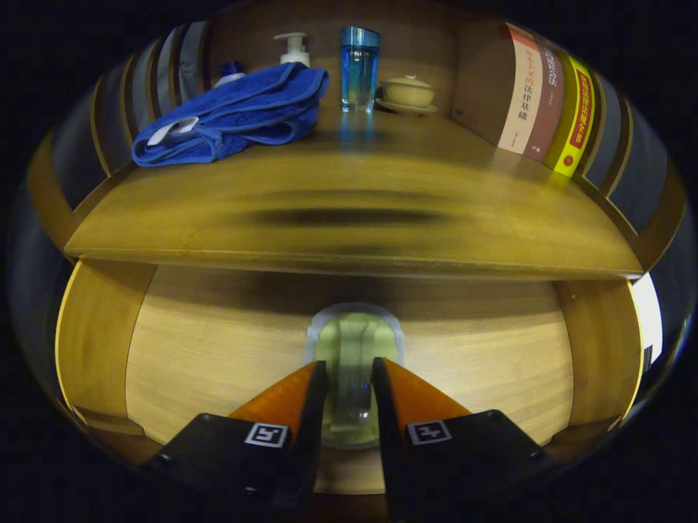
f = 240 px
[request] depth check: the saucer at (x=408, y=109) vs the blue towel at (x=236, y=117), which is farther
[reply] The saucer.
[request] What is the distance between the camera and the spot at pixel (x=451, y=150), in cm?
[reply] Around 17.8 centimeters.
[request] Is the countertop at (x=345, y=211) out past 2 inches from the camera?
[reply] Yes.
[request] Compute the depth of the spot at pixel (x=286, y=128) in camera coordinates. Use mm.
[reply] Around 162 millimeters.
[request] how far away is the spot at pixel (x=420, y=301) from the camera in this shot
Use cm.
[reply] Around 19.2 centimeters.
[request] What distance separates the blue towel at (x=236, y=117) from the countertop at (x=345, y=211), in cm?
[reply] Around 13.3 centimeters.
